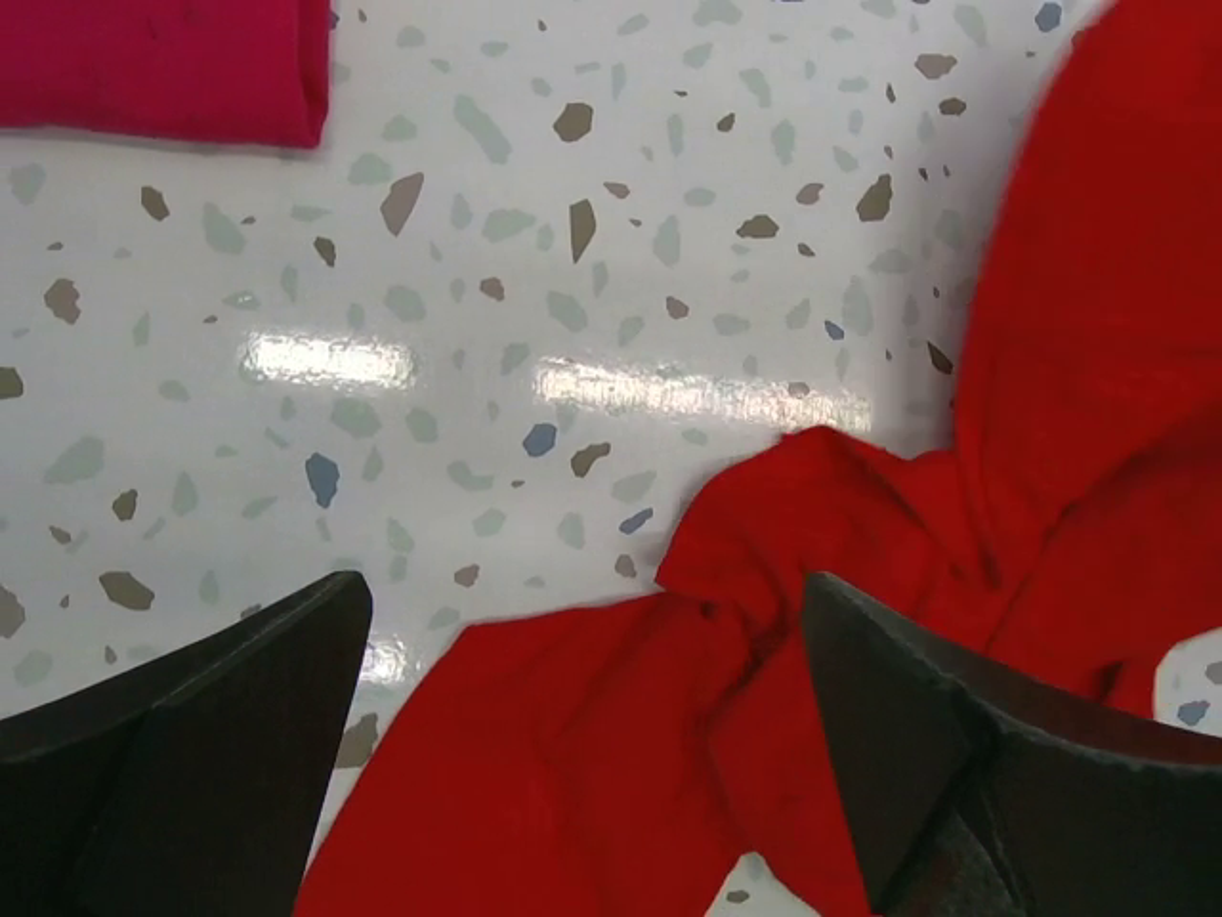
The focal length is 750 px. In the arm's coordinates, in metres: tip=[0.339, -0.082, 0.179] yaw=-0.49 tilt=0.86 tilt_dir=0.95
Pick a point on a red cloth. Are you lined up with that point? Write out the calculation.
Red cloth: pixel (587, 763)
Going straight down, the gripper lands at: (538, 525)
Error right in the image ≈ 0.021 m
Error up in the image ≈ -0.102 m
Image right, in the arm's axes = (cos(yaw), sin(yaw)) = (cos(-0.49), sin(-0.49)) = (0.882, -0.471)
Image up, in the arm's axes = (-sin(yaw), cos(yaw)) = (0.471, 0.882)
Move = error right × image right + error up × image up = 0.021 × (0.882, -0.471) + (-0.102) × (0.471, 0.882) = (-0.030, -0.100) m
New position = tip + move = (0.339, -0.082) + (-0.030, -0.100) = (0.309, -0.182) m
Length of the move = √((-0.030)² + (-0.100)²) = 0.104 m
Lined up (within 0.02 m)? 0.104 ≥ 0.02, so no
